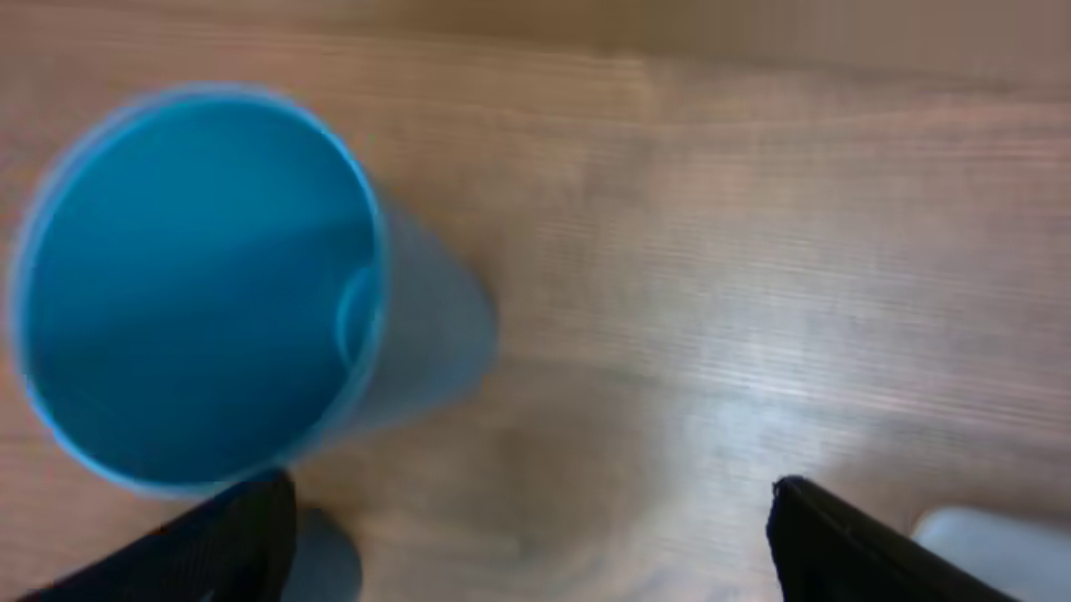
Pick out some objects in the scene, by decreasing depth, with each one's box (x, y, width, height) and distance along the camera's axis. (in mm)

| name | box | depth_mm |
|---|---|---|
| white plastic object | [914, 507, 157, 95] | 237 |
| blue cup | [12, 85, 483, 408] | 178 |

